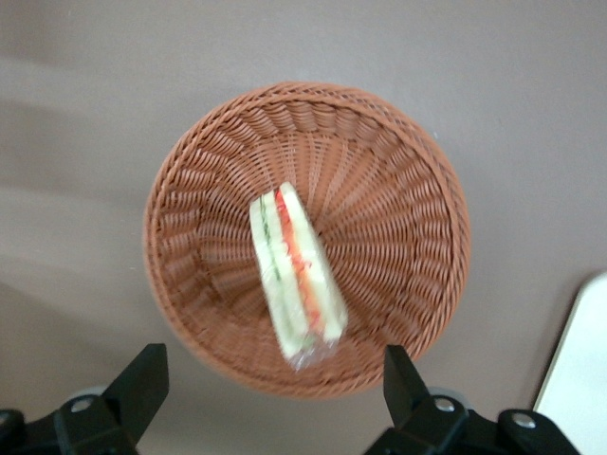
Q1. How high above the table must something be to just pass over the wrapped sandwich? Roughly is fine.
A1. Its top is 12 cm up.

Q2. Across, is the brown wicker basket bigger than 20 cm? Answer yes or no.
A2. yes

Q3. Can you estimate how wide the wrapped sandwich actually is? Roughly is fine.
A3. Close to 6 cm.

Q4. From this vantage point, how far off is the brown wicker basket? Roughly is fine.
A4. Depth: 36 cm.

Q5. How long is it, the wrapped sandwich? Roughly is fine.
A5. It's about 16 cm long.

